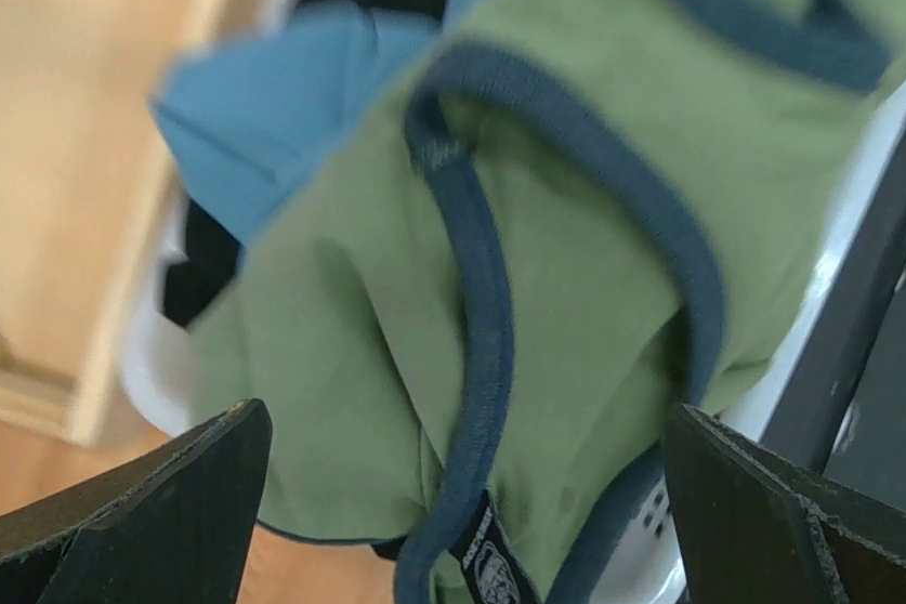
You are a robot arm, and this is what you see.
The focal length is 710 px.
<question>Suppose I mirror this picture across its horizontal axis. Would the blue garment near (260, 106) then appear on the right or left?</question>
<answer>Left</answer>
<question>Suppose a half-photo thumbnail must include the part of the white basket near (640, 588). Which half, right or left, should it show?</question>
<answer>Right</answer>
